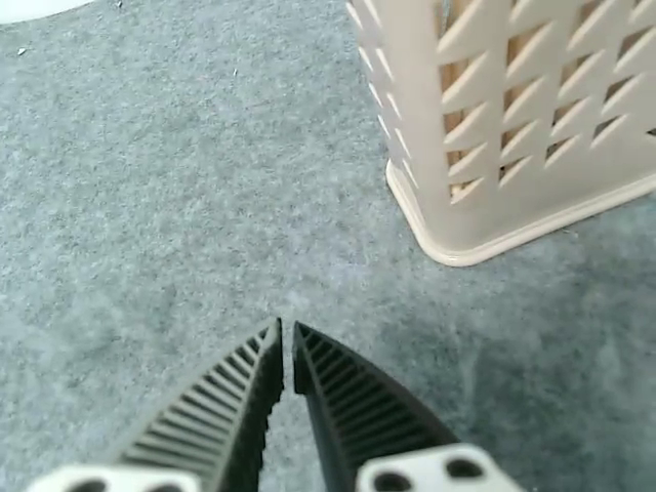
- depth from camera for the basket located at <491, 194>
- 14.2 centimeters
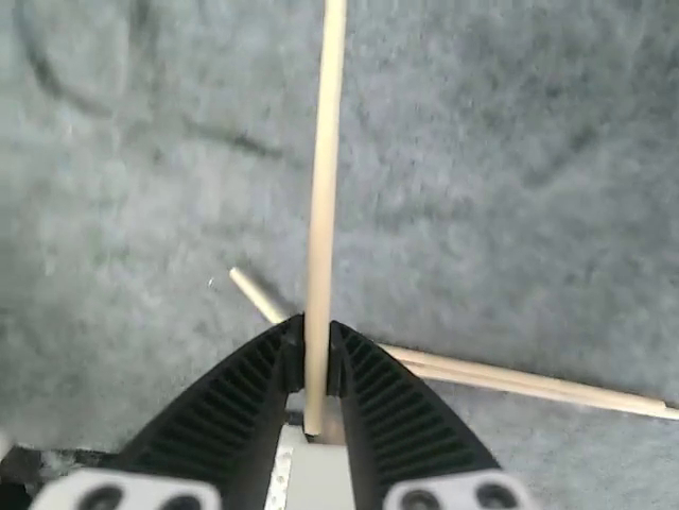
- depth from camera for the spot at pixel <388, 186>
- 20.1 centimeters
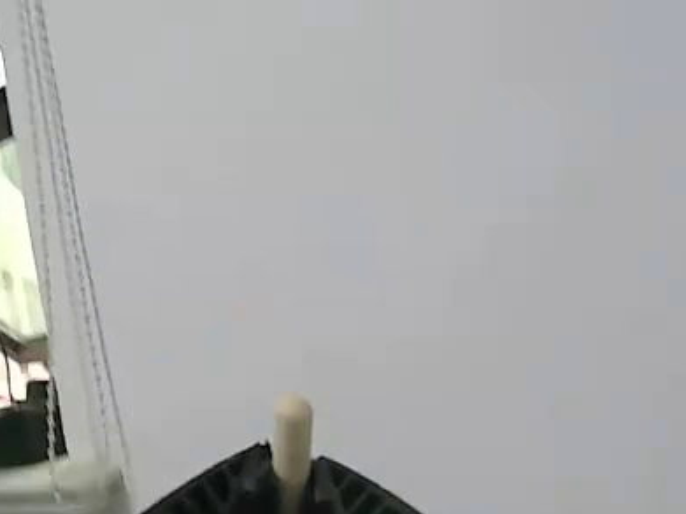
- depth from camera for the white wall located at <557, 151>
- 42.7 centimeters
